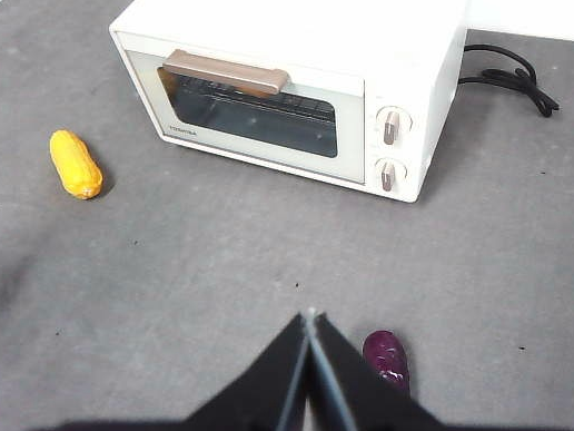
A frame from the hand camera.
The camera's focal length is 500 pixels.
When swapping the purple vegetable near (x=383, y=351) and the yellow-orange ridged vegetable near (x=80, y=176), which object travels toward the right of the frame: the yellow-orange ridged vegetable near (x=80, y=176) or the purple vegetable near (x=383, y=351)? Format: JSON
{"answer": "the yellow-orange ridged vegetable"}
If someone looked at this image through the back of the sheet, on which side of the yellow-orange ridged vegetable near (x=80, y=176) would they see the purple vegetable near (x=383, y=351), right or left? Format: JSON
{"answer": "left"}
